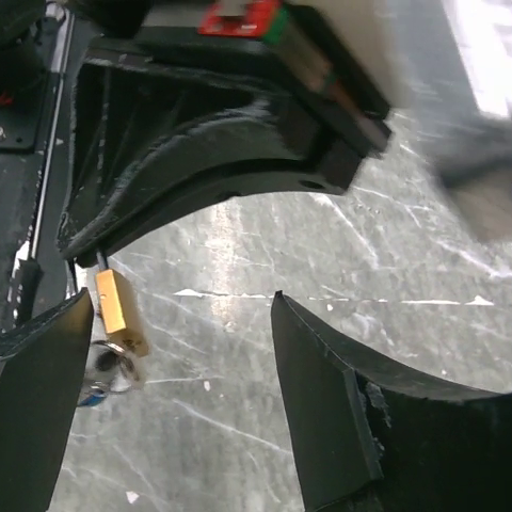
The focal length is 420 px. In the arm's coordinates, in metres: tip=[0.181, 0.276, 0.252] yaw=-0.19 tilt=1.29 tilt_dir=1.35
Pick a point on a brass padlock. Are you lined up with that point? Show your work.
Brass padlock: at (124, 330)
Where the gripper would land, going straight down: (164, 384)
Error right in the picture ≈ -0.020 m
Error up in the picture ≈ -0.009 m, ignoring height (the point only appears above the landing spot because of the viewpoint)
Picture right, in the arm's axes = (cos(yaw), sin(yaw)) = (cos(-0.19), sin(-0.19)) = (0.982, -0.189)
Picture up, in the arm's axes = (-sin(yaw), cos(yaw)) = (0.189, 0.982)
Move = error right × picture right + error up × picture up = -0.020 × (0.982, -0.189) + (-0.009) × (0.189, 0.982) = (-0.021, -0.005) m
New position = tip + move = (0.181, 0.276) + (-0.021, -0.005) = (0.160, 0.271) m
Length of the move = √((-0.021)² + (-0.005)²) = 0.022 m
Lined up (within 0.02 m)? 0.022 ≥ 0.02, so no
